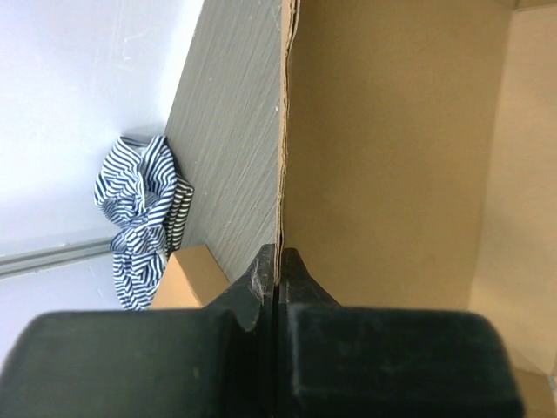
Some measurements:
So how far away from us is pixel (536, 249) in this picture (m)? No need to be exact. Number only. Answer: 0.24
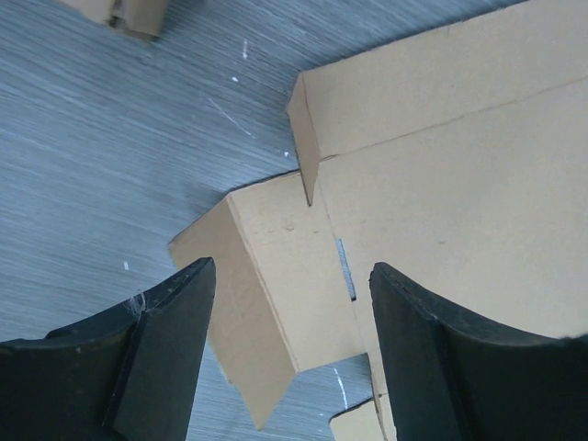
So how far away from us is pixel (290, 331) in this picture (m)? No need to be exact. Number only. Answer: 0.30
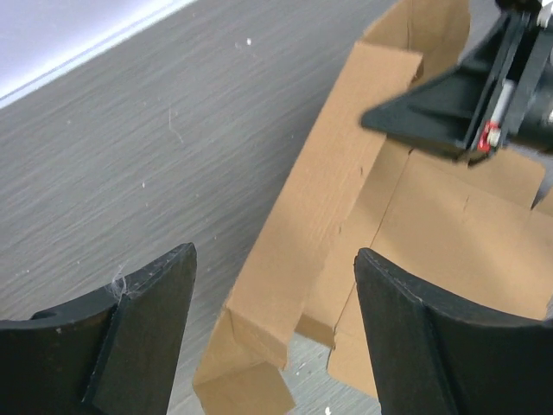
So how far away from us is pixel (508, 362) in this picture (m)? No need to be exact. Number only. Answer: 0.05
